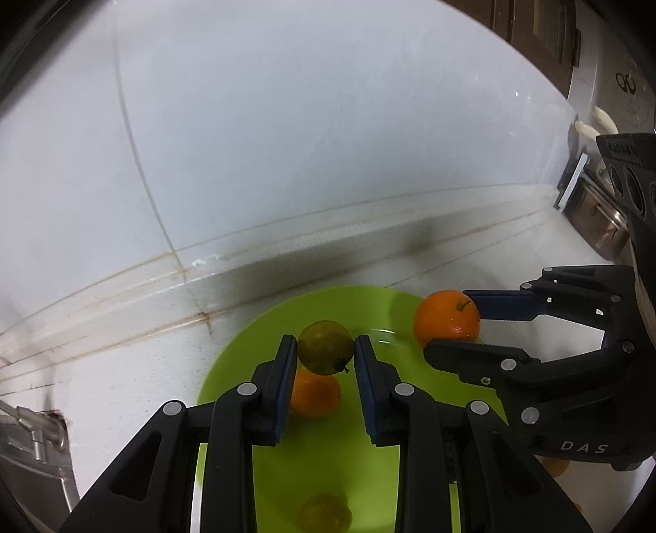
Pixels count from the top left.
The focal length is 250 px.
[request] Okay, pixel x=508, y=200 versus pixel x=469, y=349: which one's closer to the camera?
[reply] pixel x=469, y=349
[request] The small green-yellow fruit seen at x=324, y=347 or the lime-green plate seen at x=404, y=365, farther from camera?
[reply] lime-green plate
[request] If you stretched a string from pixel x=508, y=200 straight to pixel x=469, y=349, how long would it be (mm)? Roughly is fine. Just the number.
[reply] 305
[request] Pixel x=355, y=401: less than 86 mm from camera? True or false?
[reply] False
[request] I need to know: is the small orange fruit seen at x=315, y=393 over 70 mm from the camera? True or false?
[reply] True
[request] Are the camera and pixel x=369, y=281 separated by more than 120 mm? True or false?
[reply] True
